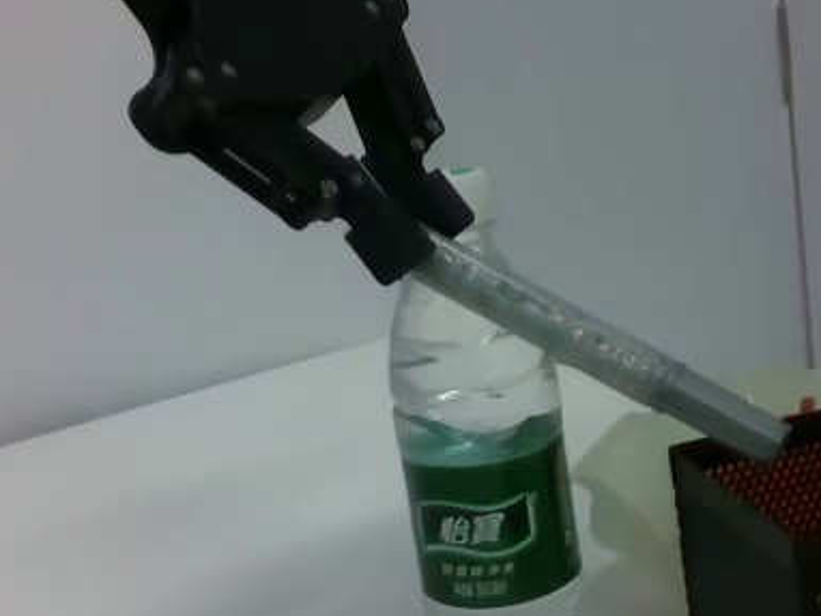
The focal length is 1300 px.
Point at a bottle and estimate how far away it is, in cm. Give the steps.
Pixel: (476, 393)
Endpoints: (407, 483), (565, 462)
Apparent size = sqrt((565 - 407)^2 + (483 - 462)^2) = 159 px
True size: about 5.6 cm
Distance from the camera = focal length * true size / apparent size = 1300 * 5.6 / 159 = 45.8 cm
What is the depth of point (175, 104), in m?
0.333
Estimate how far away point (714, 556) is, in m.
0.335
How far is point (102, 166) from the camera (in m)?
0.877
